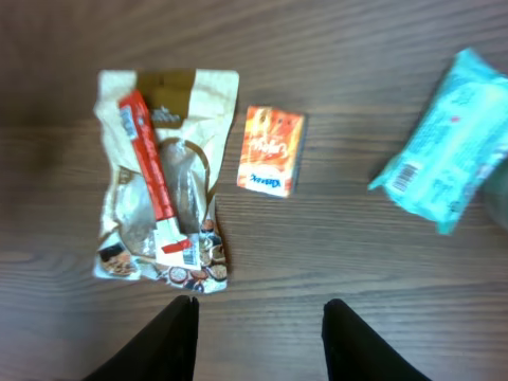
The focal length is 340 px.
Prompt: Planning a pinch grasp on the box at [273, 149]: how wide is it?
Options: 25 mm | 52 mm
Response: 52 mm

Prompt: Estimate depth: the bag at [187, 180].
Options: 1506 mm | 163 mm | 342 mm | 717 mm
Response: 342 mm

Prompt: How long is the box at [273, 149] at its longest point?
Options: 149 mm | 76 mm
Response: 76 mm

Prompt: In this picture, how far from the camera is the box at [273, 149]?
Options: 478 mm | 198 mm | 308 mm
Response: 308 mm

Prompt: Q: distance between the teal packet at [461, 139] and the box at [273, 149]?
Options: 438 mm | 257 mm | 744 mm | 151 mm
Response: 151 mm

